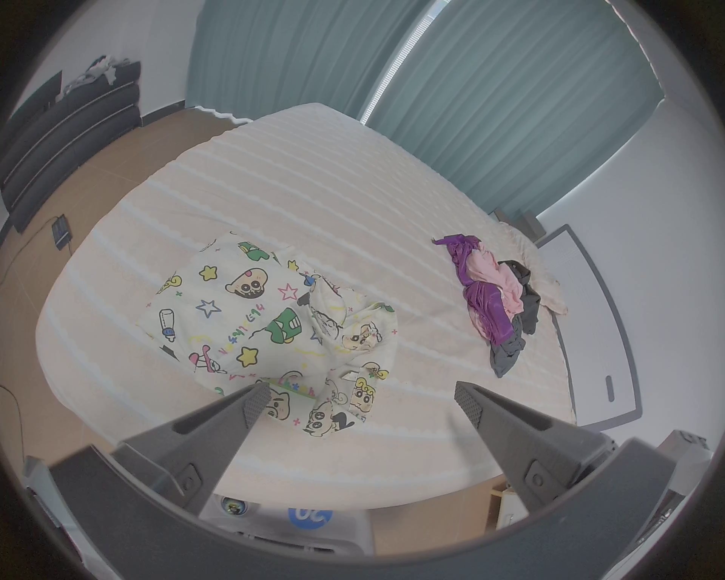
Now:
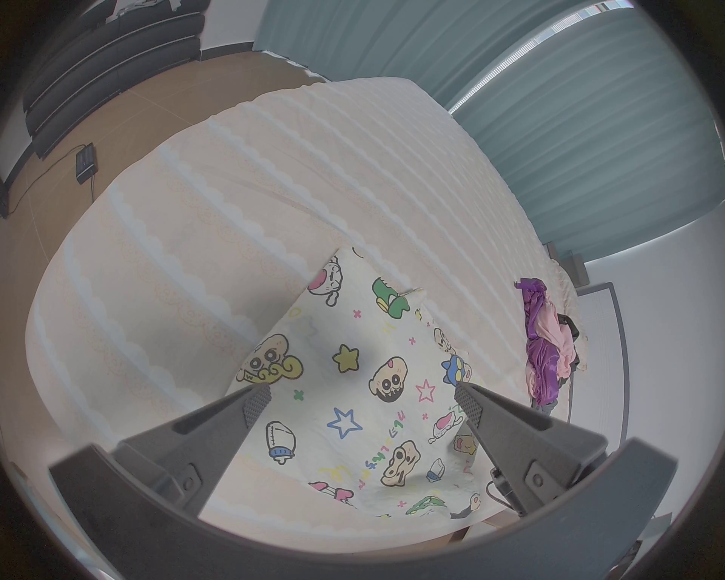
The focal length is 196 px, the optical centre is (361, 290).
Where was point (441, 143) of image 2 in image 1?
[339, 147]
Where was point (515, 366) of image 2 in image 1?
[446, 309]
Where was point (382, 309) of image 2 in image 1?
[244, 254]
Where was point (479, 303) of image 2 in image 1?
[376, 257]
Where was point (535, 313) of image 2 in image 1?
[463, 261]
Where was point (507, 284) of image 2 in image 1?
[420, 241]
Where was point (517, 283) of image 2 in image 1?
[437, 240]
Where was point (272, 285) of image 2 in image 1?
[185, 261]
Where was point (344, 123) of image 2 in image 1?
[240, 157]
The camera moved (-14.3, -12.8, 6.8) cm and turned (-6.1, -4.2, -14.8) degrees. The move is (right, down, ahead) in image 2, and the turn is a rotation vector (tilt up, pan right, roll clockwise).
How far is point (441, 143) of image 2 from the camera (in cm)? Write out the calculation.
Match in image 1: (339, 147)
Lens distortion: too large to triangulate
Depth by eye ≈ 49.4 cm
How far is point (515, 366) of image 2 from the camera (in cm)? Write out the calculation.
Match in image 1: (446, 309)
Lens distortion: too large to triangulate
Depth by eye ≈ 38.2 cm
